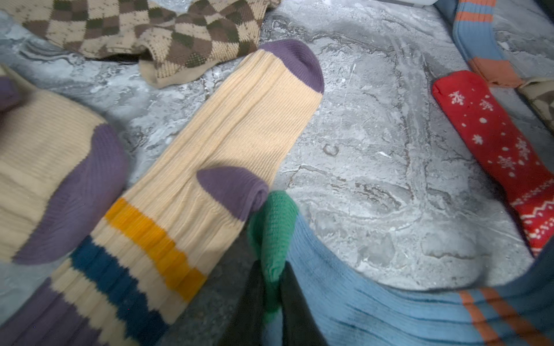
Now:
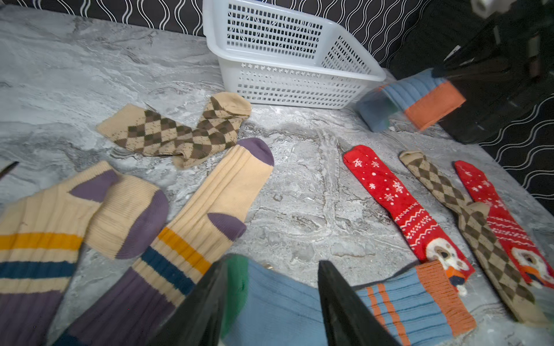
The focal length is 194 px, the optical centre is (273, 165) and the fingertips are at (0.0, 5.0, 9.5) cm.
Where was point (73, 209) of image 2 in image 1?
out of view
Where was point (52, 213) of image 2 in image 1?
out of view
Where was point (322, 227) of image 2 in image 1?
[405, 205]
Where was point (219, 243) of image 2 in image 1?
[216, 227]
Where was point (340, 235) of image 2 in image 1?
[436, 220]
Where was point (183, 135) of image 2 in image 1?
[159, 24]
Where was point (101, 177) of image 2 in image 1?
out of view
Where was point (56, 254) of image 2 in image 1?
out of view
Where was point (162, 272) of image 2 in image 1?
[110, 290]
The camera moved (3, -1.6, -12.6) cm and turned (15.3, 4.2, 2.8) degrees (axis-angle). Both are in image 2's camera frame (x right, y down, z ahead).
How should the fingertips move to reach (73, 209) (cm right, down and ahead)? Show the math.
Match in image 1: out of view, so can't triangulate
Depth by eye ≈ 20.1 cm
Right of the camera ≈ -20.8 cm
Down from the camera ≈ 4.4 cm
Offset = (right, down, depth) - fingertips = (-20.8, 4.4, 20.1) - (0.0, 5.0, 9.5) = (-20.8, -0.6, 10.6) cm
If I closed now, would that point be between the fingertips? no
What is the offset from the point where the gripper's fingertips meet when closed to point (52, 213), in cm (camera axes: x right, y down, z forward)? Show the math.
Match in image 1: out of view, so can't triangulate
Depth by eye ≈ 19.7 cm
Right of the camera ≈ -22.6 cm
Down from the camera ≈ 4.6 cm
Offset = (right, down, depth) - fingertips = (-22.6, 4.6, 19.7) - (0.0, 5.0, 9.5) = (-22.6, -0.4, 10.2) cm
If I closed now, would that point be between the fingertips? no
